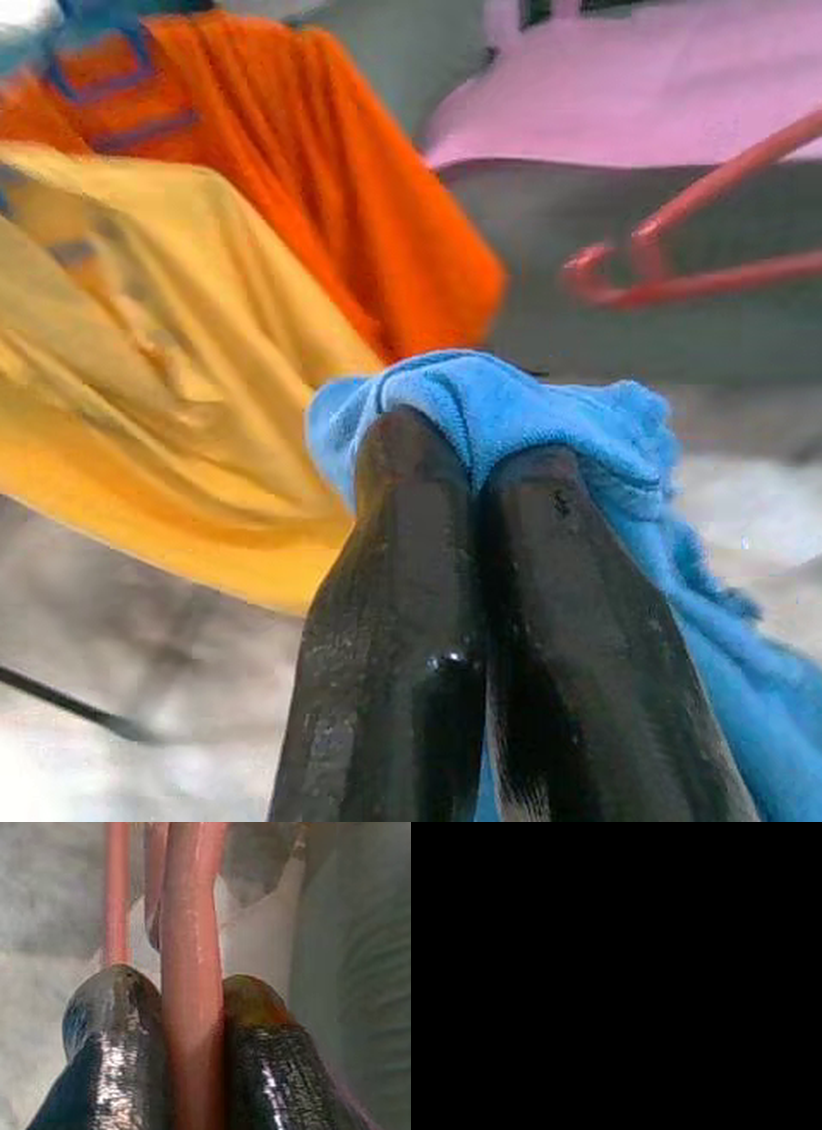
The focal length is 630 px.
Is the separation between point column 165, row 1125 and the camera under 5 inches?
yep
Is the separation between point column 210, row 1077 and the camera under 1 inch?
nope
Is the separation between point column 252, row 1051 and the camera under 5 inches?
yep
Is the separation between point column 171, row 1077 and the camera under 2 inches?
nope
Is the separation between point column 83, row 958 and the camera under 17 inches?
nope
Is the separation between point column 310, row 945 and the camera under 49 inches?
yep
